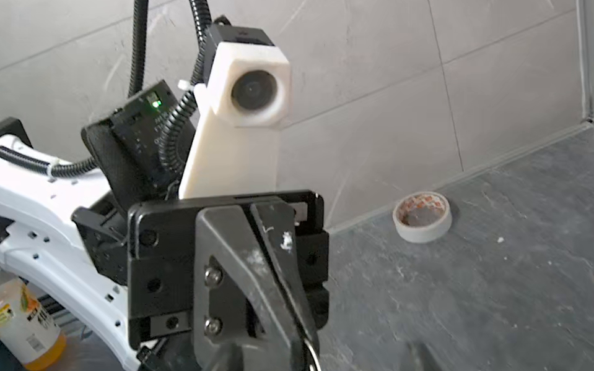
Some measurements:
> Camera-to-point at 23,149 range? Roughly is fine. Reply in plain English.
I'd estimate 416 millimetres.
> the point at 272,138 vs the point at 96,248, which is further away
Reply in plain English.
Farther: the point at 96,248
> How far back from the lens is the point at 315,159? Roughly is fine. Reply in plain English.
Maybe 771 millimetres.
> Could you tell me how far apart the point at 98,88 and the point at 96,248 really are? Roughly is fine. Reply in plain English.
They're about 404 millimetres apart.
